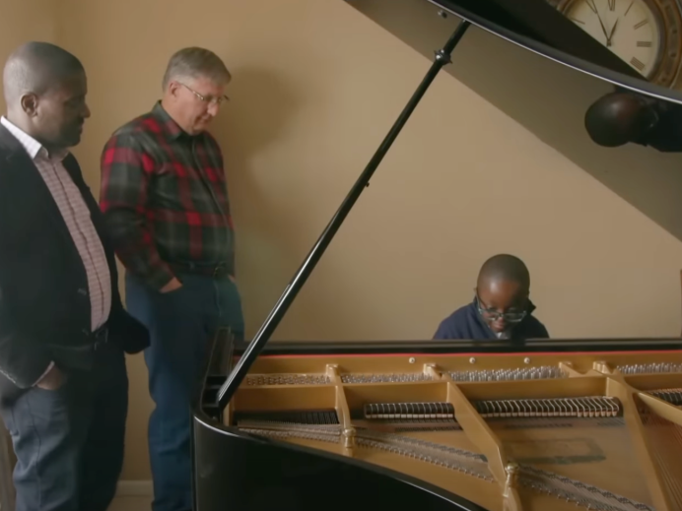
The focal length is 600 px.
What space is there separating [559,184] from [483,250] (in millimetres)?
376

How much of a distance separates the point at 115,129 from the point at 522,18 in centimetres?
131

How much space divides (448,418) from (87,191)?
1004 millimetres

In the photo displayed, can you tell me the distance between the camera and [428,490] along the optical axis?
34.7 inches

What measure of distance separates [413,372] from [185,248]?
0.85 m

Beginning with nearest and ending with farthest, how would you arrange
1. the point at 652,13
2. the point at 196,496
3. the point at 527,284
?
the point at 196,496, the point at 527,284, the point at 652,13

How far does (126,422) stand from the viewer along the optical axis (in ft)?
6.58

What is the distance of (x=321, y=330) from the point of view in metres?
2.23

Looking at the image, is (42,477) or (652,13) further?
(652,13)

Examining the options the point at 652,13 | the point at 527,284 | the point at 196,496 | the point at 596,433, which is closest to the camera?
the point at 196,496

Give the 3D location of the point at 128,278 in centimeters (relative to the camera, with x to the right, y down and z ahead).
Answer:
(-61, 7, 174)

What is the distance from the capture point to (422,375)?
4.42ft

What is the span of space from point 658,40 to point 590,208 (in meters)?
0.63

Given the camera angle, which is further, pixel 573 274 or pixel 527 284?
pixel 573 274

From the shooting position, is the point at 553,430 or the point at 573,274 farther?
the point at 573,274

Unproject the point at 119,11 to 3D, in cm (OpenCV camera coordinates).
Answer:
(-68, -76, 188)

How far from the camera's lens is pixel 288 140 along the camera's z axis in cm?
205

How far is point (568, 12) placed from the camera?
2.12 meters

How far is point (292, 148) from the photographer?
81.2 inches

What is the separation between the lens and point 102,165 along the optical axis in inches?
66.8

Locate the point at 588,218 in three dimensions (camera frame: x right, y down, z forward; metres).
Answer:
(0.95, -0.14, 2.30)

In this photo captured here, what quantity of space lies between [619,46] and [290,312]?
1523mm

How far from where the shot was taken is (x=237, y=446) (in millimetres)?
946
